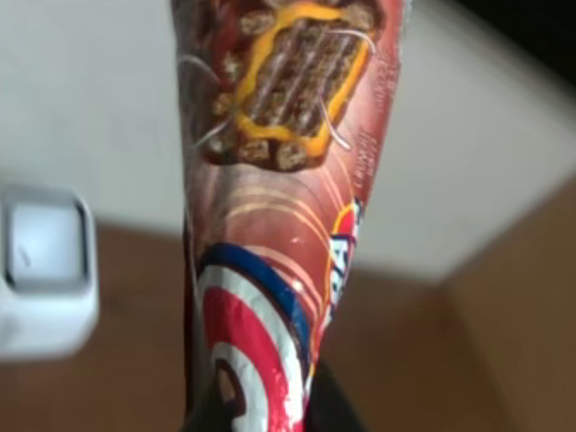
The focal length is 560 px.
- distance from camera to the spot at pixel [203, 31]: 7.9 centimeters
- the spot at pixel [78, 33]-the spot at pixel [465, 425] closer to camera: the spot at pixel [78, 33]
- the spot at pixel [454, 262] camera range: 103.2 centimeters
